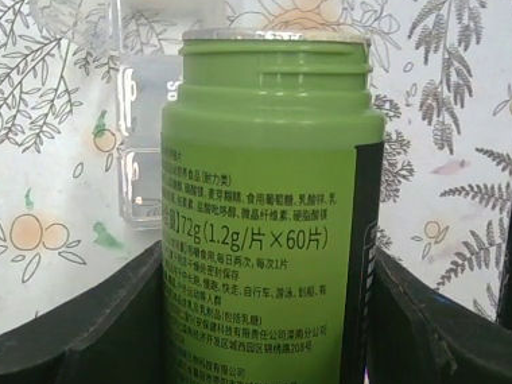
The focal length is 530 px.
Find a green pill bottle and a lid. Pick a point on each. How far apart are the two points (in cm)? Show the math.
Green pill bottle: pixel (272, 135), depth ≈ 9.4 cm
Lid: pixel (200, 34), depth ≈ 10.1 cm
Offset across the image ≈ 2.4 cm
Depth offset = 10.1 − 9.4 = 0.7 cm
Distance = √(offset across the image² + depth offset²) = √(2.4² + 0.7²) = 2.5 cm
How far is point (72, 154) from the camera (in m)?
0.193
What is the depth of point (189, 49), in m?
0.102
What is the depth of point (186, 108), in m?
0.101
